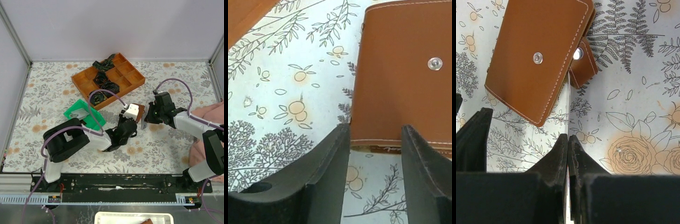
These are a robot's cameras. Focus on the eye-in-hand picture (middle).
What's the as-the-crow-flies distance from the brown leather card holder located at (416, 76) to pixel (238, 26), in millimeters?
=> 144 millimeters
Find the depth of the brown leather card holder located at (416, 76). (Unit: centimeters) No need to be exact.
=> 17 centimeters
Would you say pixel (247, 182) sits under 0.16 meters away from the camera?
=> no
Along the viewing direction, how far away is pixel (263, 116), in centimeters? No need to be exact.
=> 22 centimeters
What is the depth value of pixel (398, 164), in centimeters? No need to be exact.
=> 19 centimeters
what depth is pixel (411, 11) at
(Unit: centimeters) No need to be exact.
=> 19 centimeters
